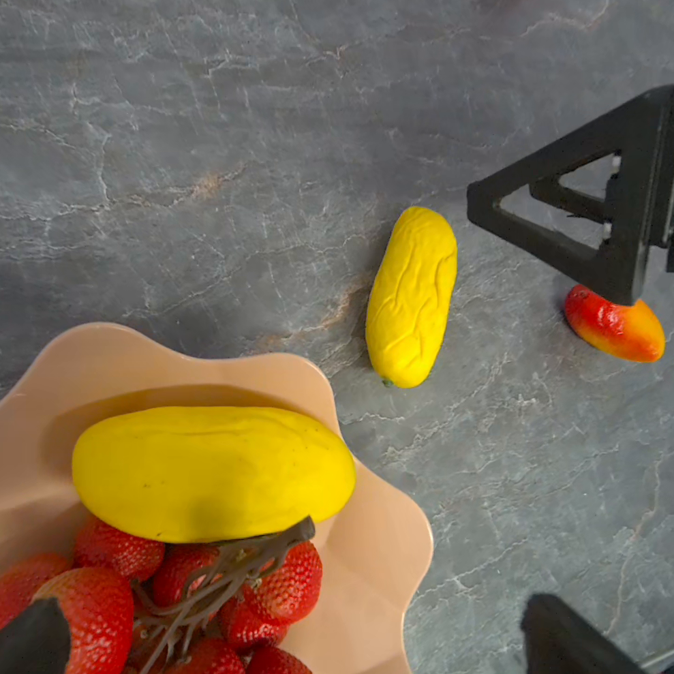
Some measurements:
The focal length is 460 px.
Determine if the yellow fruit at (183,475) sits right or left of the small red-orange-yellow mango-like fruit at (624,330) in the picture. left
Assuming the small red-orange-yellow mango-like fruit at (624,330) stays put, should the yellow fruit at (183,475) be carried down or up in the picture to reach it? up
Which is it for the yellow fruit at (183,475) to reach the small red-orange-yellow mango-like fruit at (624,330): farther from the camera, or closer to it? farther
